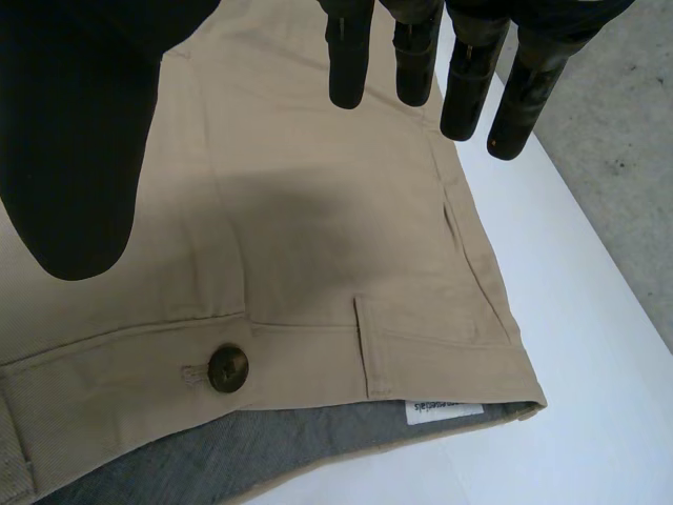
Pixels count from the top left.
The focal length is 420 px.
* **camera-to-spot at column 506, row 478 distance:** 11 inches
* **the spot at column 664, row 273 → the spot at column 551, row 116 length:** 11 inches
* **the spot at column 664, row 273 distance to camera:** 23 inches
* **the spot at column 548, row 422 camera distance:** 13 inches
